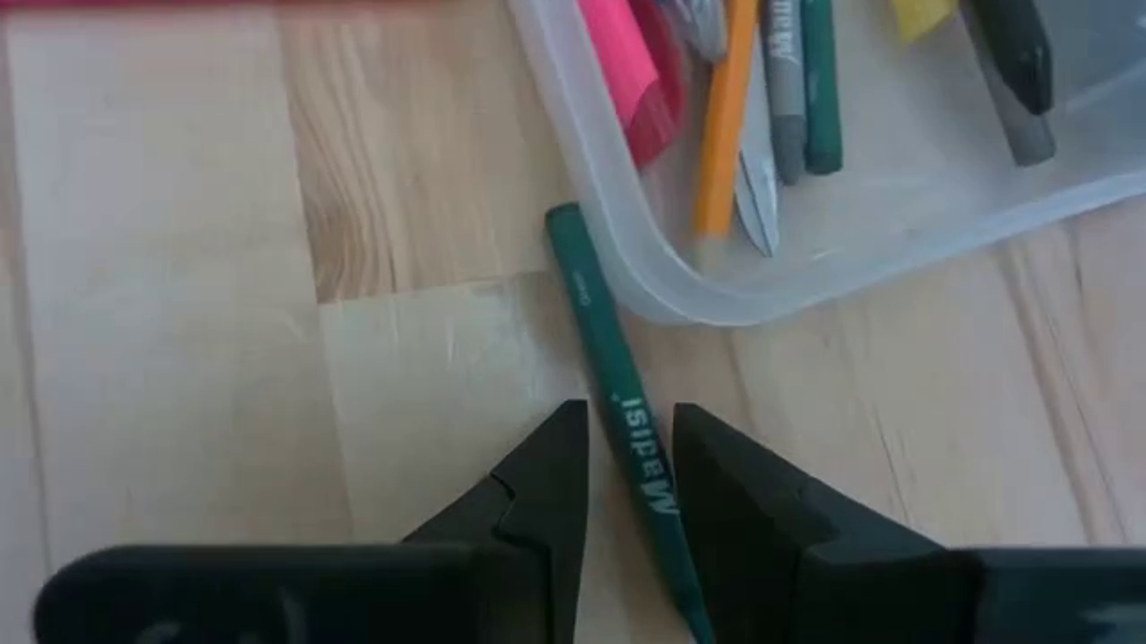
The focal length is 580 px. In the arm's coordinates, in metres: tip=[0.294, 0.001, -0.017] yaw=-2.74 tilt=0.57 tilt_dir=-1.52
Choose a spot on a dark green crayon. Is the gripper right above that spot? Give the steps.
Dark green crayon: at (634, 439)
Spot straight below the gripper: (626, 426)
Gap right in the image ≈ 0.001 m
Gap up in the image ≈ -0.002 m
Image right, in the arm's axes = (cos(yaw), sin(yaw)) = (cos(-2.74), sin(-2.74)) = (-0.920, -0.391)
Image up, in the arm's axes = (-sin(yaw), cos(yaw)) = (0.391, -0.920)
Move = gap right × image right + gap up × image up = 0.001 × (-0.920, -0.391) + (-0.002) × (0.391, -0.920) = (-0.002, 0.001) m
New position = tip + move = (0.294, 0.001) + (-0.002, 0.001) = (0.292, 0.002) m
Length of the move = √((-0.002)² + 0.001²) = 0.002 m
Lined up (within 0.02 m)? 0.002 < 0.02, so yes
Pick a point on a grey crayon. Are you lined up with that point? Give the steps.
Grey crayon: at (785, 29)
Spot straight below the gripper: (626, 426)
Gap right in the image ≈ 0.032 m
Gap up in the image ≈ 0.084 m
Image right, in the arm's axes = (cos(yaw), sin(yaw)) = (cos(-2.74), sin(-2.74)) = (-0.920, -0.391)
Image up, in the arm's axes = (-sin(yaw), cos(yaw)) = (0.391, -0.920)
Move = gap right × image right + gap up × image up = 0.032 × (-0.920, -0.391) + 0.084 × (0.391, -0.920) = (0.003, -0.090) m
New position = tip + move = (0.294, 0.001) + (0.003, -0.090) = (0.297, -0.089) m
Length of the move = √(0.003² + (-0.090)²) = 0.090 m
Lined up (within 0.02 m)? 0.090 ≥ 0.02, so no
